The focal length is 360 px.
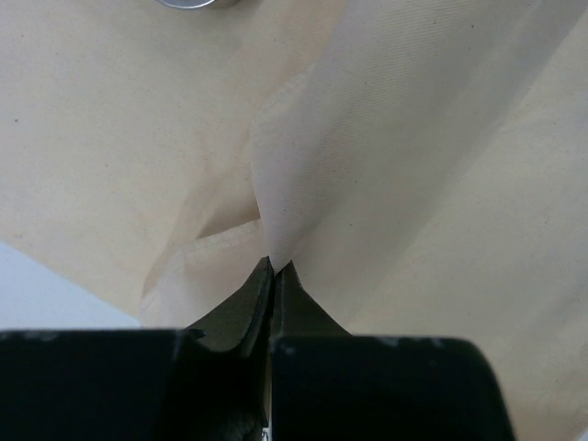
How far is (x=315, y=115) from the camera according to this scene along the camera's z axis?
0.179 m

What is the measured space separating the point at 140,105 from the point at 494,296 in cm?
26.0

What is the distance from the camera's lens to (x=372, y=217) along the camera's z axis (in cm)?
21.6

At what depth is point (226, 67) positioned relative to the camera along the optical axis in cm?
20.9

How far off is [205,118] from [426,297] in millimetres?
186

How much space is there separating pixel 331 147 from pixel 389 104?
3.7cm

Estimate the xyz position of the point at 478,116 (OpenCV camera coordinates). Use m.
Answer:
(0.102, -0.059, 0.195)

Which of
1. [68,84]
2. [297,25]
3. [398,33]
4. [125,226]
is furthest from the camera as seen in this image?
[125,226]

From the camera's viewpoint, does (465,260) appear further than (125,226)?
No

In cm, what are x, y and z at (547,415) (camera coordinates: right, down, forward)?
(19.2, 14.4, 26.9)

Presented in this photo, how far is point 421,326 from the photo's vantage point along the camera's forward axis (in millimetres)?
254

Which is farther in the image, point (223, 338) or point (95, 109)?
point (95, 109)

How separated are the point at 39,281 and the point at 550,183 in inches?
14.53

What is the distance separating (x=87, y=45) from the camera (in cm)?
21.5

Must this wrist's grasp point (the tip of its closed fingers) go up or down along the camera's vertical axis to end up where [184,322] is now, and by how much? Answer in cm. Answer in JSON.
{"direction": "down", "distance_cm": 5.5}

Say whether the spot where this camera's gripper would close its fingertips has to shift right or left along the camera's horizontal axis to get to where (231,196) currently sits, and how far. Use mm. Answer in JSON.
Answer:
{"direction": "left", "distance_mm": 35}

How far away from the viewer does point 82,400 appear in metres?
0.030

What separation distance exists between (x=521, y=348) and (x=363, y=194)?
165 mm

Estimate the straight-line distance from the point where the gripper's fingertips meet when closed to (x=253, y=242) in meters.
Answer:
0.095

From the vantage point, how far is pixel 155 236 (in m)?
0.257

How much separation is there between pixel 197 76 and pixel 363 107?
10.2 cm

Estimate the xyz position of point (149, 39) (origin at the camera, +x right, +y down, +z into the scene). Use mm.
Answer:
(-83, -108, 209)

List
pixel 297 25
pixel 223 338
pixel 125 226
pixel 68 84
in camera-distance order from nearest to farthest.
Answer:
1. pixel 223 338
2. pixel 297 25
3. pixel 68 84
4. pixel 125 226

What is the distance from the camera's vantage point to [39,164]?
0.816 ft

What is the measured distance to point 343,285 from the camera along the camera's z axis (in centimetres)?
23.4

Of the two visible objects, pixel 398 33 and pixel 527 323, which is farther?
pixel 527 323

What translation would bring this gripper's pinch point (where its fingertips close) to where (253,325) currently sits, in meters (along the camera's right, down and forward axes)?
(-0.004, 0.005, -0.069)
